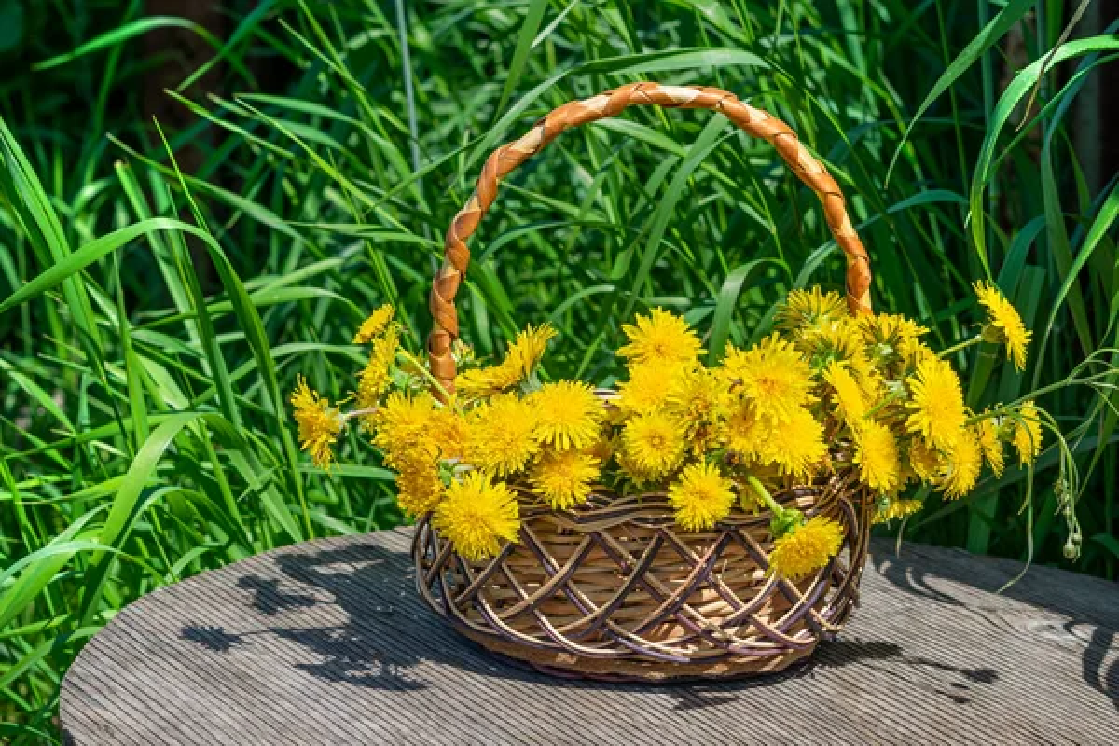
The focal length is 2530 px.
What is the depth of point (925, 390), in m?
1.237
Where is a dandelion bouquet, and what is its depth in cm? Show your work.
Pixel: (668, 457)
Edges: (321, 463), (1049, 418)
Span in the image = √((1049 − 321)² + (463 − 418)²) = 729 px
Physical span ≈ 36.2 cm
Depth = focal length × physical span ÷ span in the image = 2530 × 36.2 ÷ 729 = 125.6 cm
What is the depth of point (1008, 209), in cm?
169.0
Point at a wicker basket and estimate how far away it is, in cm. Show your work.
Pixel: (631, 541)
Edges: (642, 82), (642, 676)
Span in the image = 676 − 82 = 594 px
Physical span ≈ 29.9 cm
Depth = focal length × physical span ÷ span in the image = 2530 × 29.9 ÷ 594 = 127.4 cm
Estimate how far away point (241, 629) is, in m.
1.387
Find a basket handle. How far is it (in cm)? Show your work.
Pixel: (599, 112)
Edges: (446, 235), (808, 153)
Span in the image = √((808 − 446)² + (235 − 153)²) = 371 px
Physical span ≈ 19.0 cm
Depth = focal length × physical span ÷ span in the image = 2530 × 19.0 ÷ 371 = 129.6 cm
